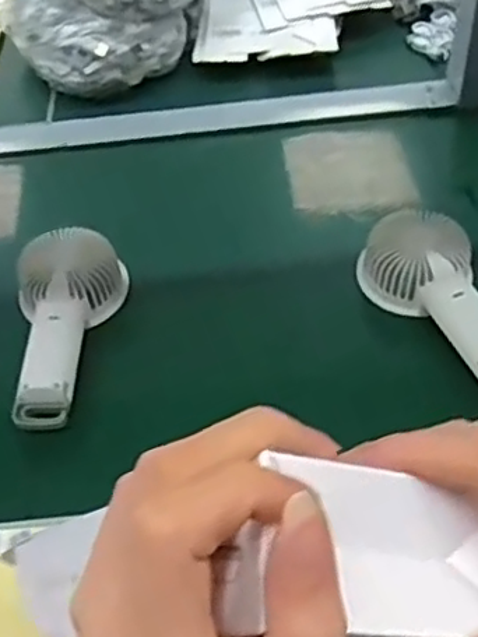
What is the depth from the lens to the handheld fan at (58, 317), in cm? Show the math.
Opposite edges: (65, 227), (60, 428)
True size parallel to the image plane ≈ 15.4 cm
Size in the image = √((65 − 60)² + (428 − 227)²) = 201 px
Focal length ≈ 800 px
Distance from the camera = focal length × true size ÷ size in the image = 800 × 15.4 ÷ 201 = 61.3 cm
